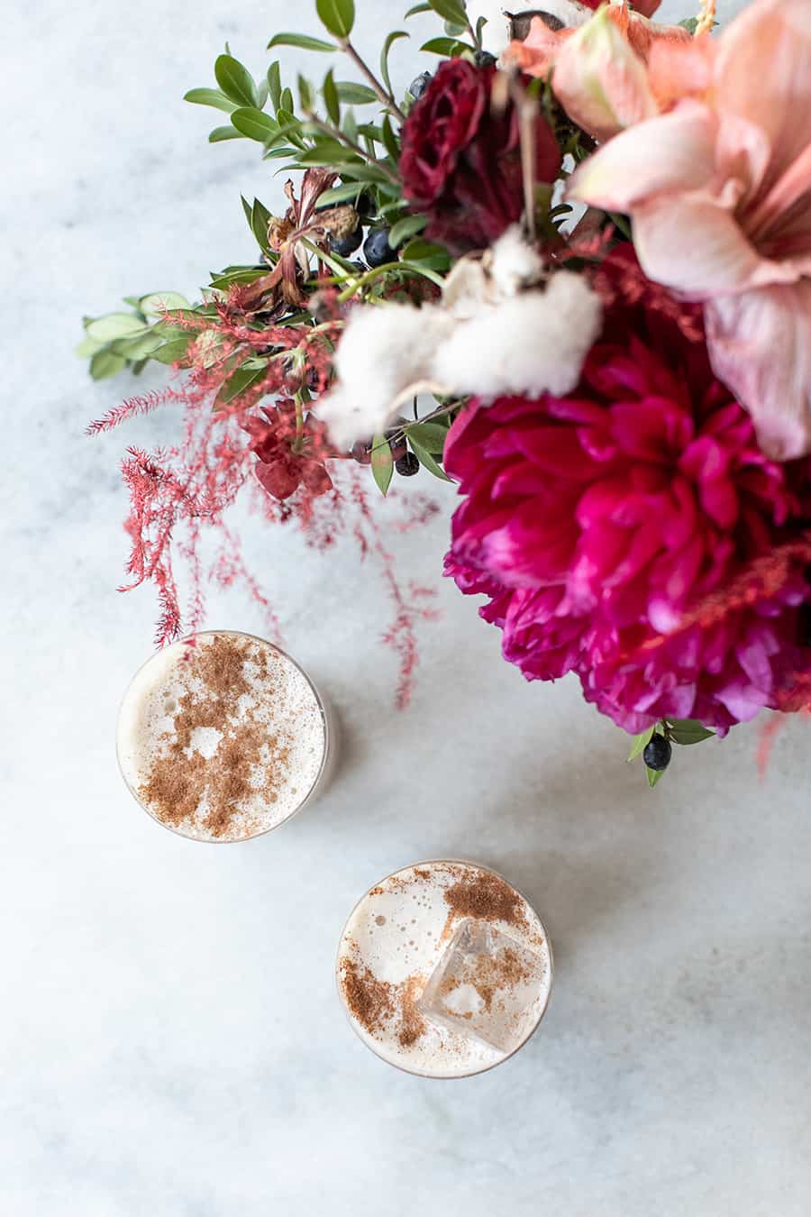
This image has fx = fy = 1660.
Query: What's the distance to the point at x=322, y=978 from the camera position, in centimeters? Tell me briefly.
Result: From the viewpoint of this photo, the point at x=322, y=978 is 67.1 cm away.
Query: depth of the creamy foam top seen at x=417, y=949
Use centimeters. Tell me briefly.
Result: The creamy foam top seen at x=417, y=949 is at a depth of 65.1 cm.
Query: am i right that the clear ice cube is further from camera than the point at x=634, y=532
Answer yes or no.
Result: yes
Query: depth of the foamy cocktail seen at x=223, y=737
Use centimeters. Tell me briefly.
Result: From the viewpoint of this photo, the foamy cocktail seen at x=223, y=737 is 63.6 cm away.
